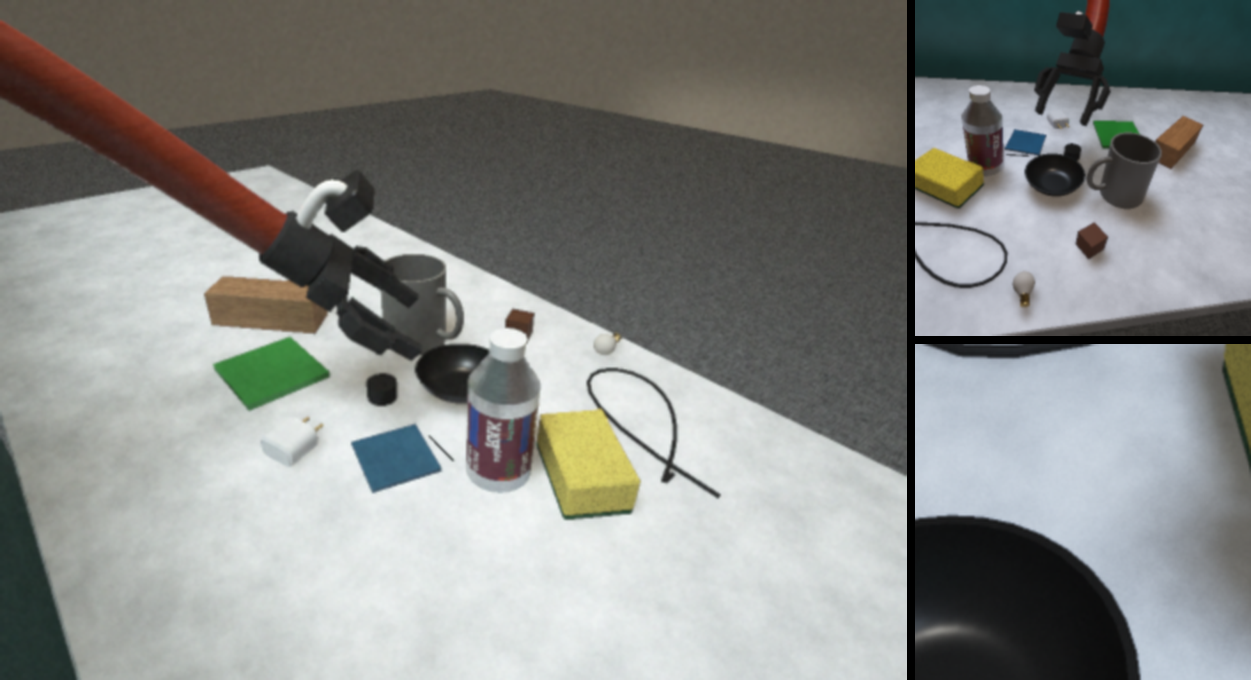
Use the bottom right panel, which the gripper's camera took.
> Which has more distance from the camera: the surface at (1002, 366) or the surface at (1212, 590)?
the surface at (1002, 366)
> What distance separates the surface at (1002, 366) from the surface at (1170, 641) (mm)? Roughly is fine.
127 mm
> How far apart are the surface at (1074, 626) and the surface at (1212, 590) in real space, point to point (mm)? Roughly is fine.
47 mm
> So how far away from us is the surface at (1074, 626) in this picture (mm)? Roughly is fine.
235 mm
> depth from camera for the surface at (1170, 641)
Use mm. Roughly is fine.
249 mm
